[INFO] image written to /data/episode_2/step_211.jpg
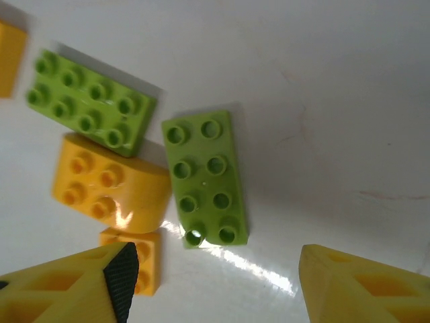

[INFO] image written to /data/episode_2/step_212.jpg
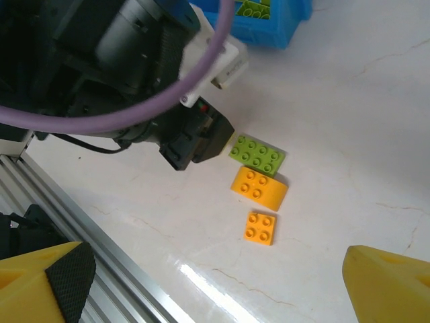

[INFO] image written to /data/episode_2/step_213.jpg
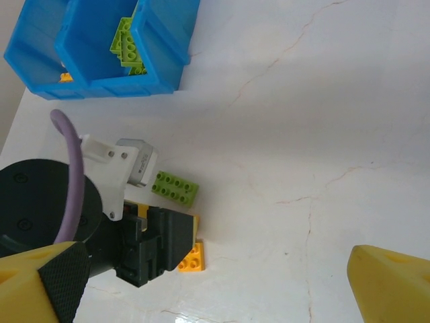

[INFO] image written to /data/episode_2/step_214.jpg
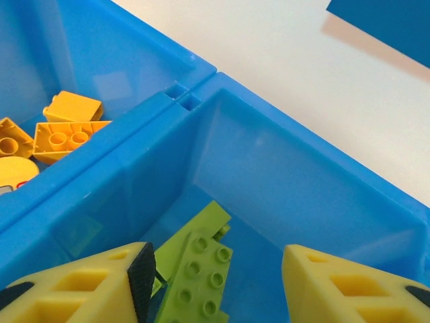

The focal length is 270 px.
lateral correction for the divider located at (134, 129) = left
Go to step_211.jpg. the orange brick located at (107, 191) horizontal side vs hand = left
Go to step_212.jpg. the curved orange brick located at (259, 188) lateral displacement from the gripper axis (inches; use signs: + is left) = -1.9
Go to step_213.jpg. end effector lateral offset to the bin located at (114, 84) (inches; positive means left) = 5.8
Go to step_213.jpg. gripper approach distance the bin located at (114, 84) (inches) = 12.5
